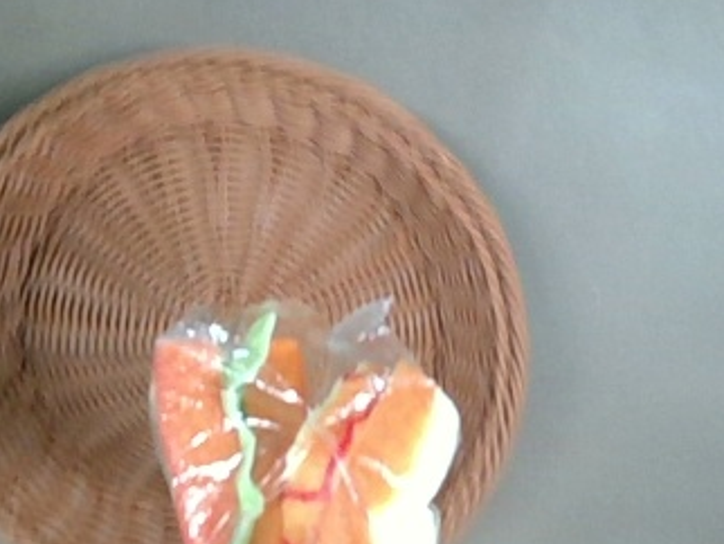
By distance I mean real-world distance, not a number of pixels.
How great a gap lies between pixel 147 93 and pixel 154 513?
0.738 ft

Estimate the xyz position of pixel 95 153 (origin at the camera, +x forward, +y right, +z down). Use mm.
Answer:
(423, -127, -56)

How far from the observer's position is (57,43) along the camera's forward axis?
0.43 meters

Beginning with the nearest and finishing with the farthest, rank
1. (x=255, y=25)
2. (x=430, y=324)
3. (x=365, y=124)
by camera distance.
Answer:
(x=365, y=124) → (x=255, y=25) → (x=430, y=324)

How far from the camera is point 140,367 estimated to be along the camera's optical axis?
45.2cm

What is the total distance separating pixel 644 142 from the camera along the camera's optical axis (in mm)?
453

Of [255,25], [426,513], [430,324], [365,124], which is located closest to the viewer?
[426,513]

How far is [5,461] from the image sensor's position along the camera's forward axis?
1.443 ft

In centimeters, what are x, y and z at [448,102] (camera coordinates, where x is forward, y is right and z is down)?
(44.3, 4.4, -8.6)

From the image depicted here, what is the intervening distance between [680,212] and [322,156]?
7.63 inches

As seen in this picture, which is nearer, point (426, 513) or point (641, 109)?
point (426, 513)

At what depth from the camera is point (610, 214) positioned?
461 mm

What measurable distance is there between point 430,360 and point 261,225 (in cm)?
11.4

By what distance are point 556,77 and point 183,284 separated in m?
0.22

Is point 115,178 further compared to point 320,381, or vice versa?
point 115,178

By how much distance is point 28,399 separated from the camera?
45.6 centimetres

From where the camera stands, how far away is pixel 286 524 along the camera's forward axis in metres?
0.14

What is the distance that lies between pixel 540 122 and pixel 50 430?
0.990 ft

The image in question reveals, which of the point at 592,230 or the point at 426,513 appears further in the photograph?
the point at 592,230

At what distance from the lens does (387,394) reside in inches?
5.98

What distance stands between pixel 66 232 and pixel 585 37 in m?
0.28

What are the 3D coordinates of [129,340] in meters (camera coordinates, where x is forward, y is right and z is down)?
(0.450, -0.119, 0.035)

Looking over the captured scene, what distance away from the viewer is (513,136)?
1.471 ft
